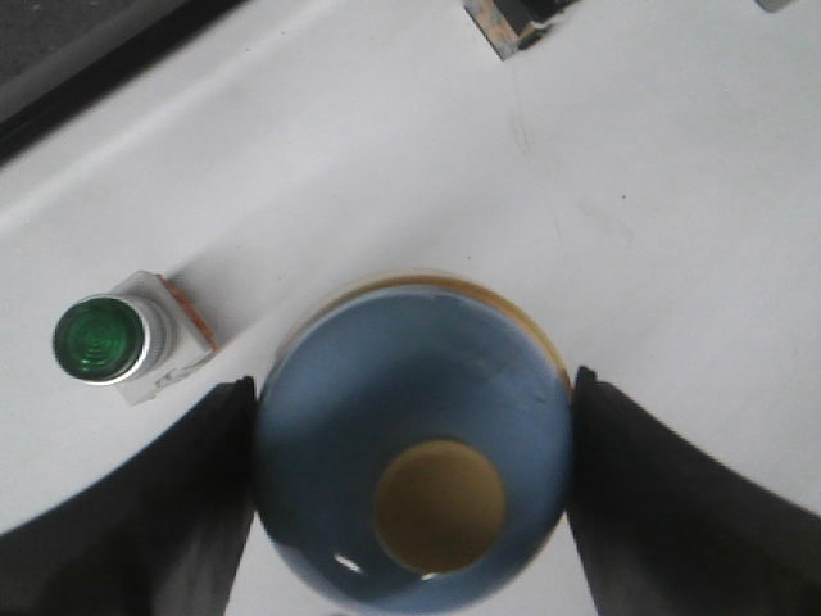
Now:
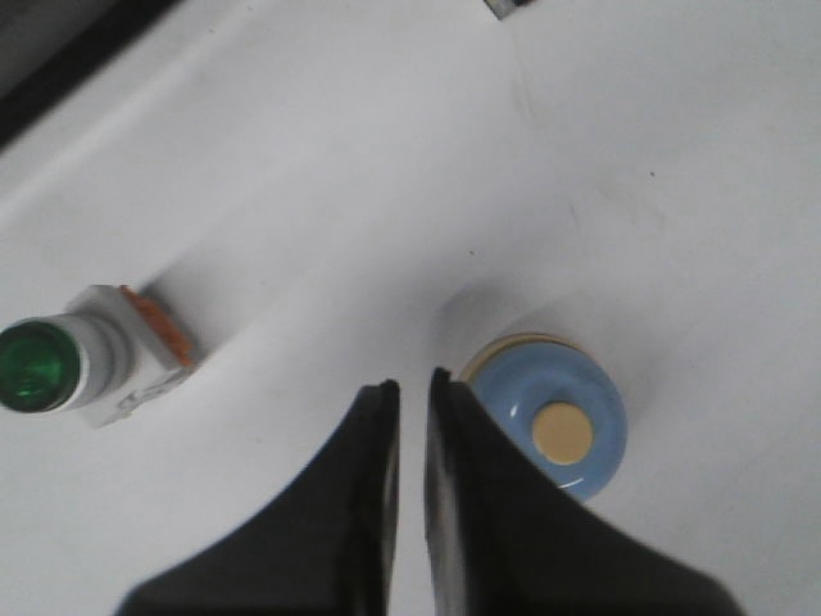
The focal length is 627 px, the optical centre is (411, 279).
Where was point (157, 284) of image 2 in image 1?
[180, 275]
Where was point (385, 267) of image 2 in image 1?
[391, 268]
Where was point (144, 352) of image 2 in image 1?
[186, 334]
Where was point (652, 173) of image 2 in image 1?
[624, 195]
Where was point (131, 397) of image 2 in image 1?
[168, 376]
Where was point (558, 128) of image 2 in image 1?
[545, 152]
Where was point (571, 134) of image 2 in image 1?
[556, 157]
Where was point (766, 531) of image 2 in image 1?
hidden
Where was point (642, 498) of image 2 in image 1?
hidden
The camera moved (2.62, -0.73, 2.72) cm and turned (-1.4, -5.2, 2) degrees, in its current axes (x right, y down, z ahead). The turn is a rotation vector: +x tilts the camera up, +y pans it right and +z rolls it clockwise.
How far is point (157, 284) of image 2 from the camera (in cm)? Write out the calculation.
Match in image 1: (180, 275)
Lens distortion: small
Corrected for the turn = (180, 275) rotated by (1.4, 5.2, -2) degrees = (242, 267)
Disparity in x = 242 - 157 = 85 px
Pixels from centre = 242 - 411 = -169 px
Depth = (focal length * move right - pixels from centre * move ahead) / disparity = (627 * 2.62 - (-169) * 2.72) / 85 = (1642.74 - (-459.68)) / 85 = 2102.42 / 85 = 24.7 cm
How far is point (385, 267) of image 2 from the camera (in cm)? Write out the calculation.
Match in image 1: (391, 268)
Lens distortion: small
Corrected for the turn = (391, 268) rotated by (1.4, 5.2, -2) degrees = (447, 252)
Disparity in x = 447 - 385 = 62 px
Pixels from centre = 447 - 411 = 36 px
Depth = (focal length * move right - pixels from centre * move ahead) / disparity = (627 * 2.62 - 36 * 2.72) / 62 = (1642.74 - 97.92) / 62 = 1544.82 / 62 = 24.9 cm
